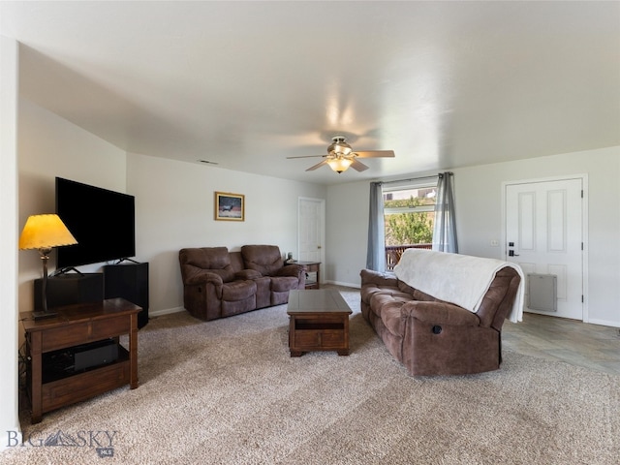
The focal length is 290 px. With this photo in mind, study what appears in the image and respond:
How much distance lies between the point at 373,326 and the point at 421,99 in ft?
8.37

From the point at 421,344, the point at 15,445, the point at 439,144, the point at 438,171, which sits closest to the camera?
the point at 15,445

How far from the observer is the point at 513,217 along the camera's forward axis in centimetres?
460

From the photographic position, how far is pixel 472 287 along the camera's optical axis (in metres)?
2.68

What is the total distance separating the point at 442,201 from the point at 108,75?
4867mm

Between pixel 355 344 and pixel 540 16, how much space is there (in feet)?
9.66

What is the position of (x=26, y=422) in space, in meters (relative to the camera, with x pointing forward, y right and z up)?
(1.87, -1.80, -1.21)

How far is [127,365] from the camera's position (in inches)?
88.7

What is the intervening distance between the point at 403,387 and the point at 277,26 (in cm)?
261

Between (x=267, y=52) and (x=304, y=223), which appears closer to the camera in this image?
(x=267, y=52)

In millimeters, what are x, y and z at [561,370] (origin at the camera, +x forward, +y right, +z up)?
(2611, 2236, -1228)

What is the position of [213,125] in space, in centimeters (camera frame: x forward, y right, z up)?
(305, -100, 111)

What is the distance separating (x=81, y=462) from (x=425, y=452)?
6.13 feet

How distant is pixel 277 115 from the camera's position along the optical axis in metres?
2.78

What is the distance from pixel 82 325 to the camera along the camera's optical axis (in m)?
2.04

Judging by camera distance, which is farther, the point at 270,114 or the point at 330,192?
the point at 330,192

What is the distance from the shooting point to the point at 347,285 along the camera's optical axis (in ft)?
21.6

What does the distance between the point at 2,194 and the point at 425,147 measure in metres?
4.04

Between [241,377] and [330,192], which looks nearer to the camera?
[241,377]

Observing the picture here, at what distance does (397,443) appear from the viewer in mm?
1714

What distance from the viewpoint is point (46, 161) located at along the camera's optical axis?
8.70 ft

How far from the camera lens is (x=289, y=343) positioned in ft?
10.00

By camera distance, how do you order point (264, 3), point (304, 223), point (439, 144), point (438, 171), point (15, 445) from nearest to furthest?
point (264, 3)
point (15, 445)
point (439, 144)
point (438, 171)
point (304, 223)
